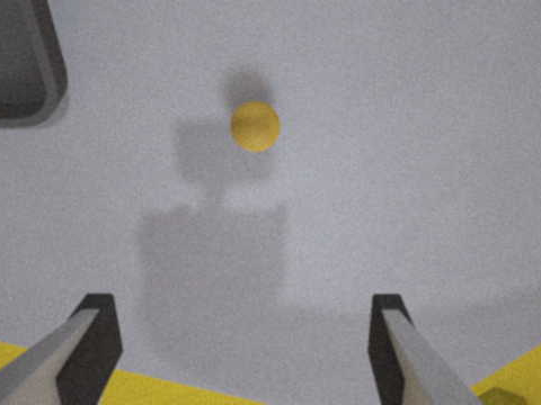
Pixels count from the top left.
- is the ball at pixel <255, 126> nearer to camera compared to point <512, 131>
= yes
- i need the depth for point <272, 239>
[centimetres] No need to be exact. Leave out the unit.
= 43
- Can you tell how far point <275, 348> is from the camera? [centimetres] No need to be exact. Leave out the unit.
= 55
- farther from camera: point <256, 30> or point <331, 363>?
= point <331, 363>
